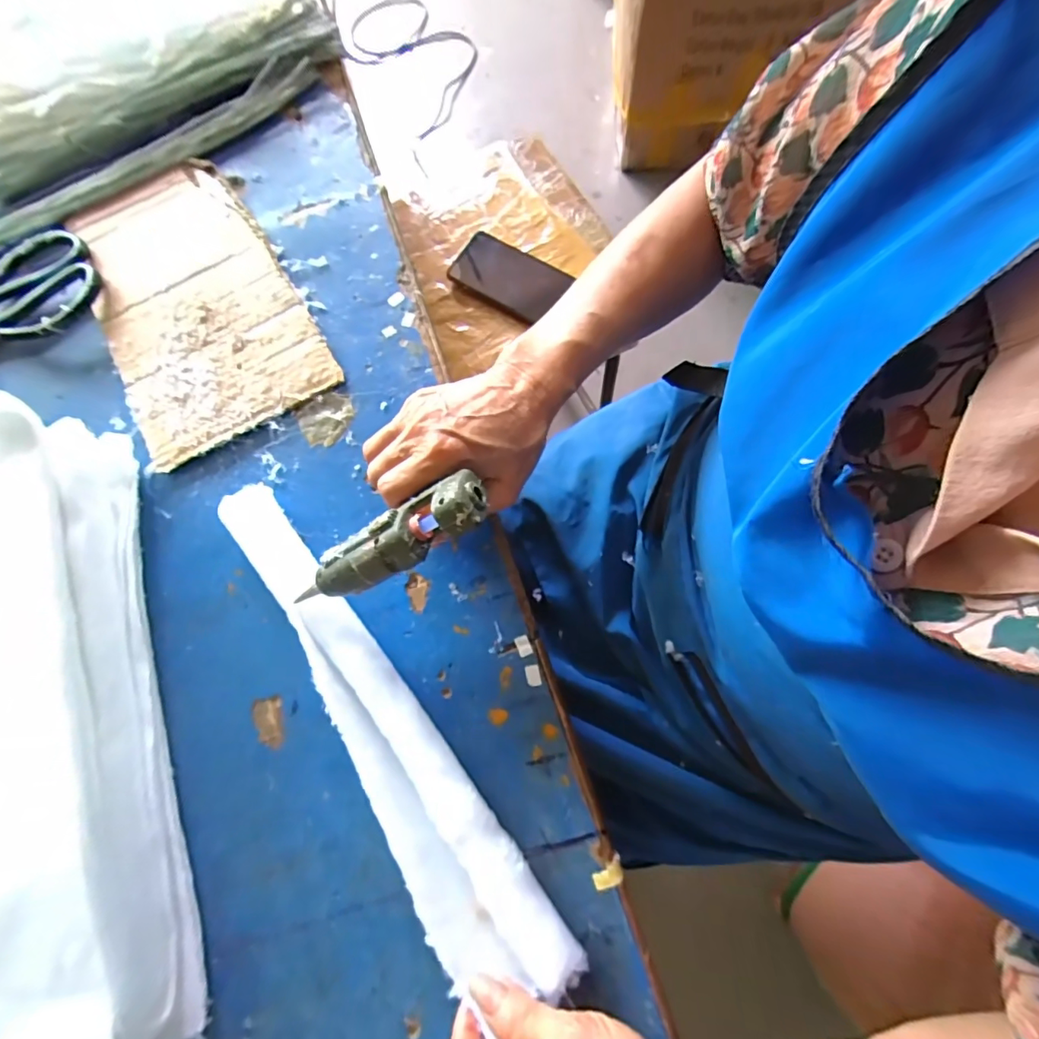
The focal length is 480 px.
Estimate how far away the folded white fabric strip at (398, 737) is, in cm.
28.9
